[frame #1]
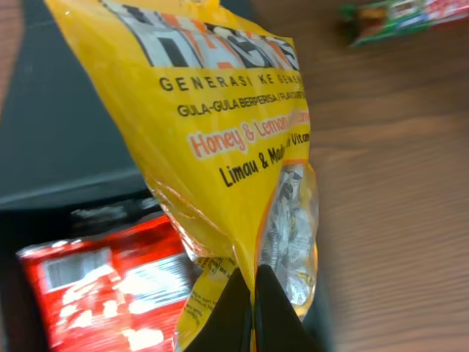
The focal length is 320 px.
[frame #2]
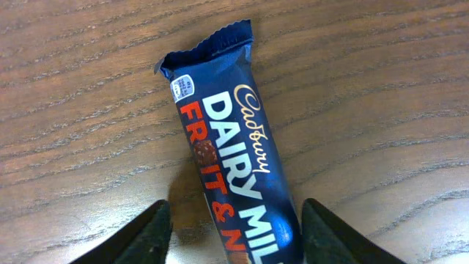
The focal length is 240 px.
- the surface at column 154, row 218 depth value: 77 millimetres
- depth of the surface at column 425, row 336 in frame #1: 254 millimetres
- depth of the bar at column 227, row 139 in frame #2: 83 millimetres
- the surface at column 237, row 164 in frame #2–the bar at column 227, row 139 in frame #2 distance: 9 millimetres
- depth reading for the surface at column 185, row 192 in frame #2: 100 millimetres
